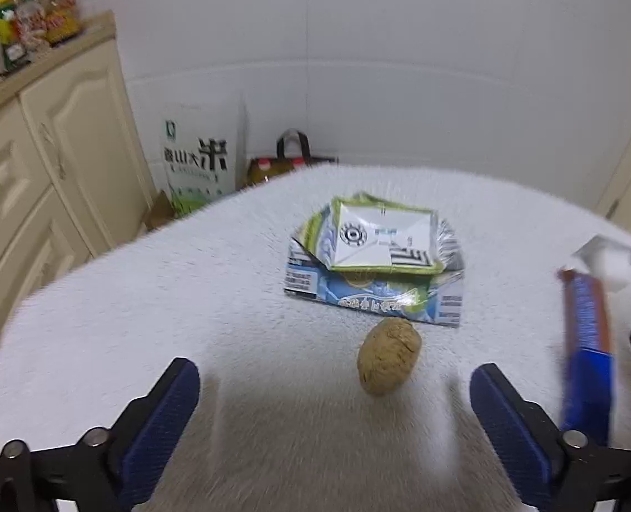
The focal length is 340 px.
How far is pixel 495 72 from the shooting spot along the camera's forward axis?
0.713 meters

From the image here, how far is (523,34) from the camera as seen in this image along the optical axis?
24.09 inches

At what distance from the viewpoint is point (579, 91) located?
656mm

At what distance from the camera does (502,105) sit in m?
0.771

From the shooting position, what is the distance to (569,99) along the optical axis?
68.6cm

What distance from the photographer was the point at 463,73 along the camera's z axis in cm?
74.1

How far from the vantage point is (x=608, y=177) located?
0.792 meters

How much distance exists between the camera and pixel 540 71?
0.666m
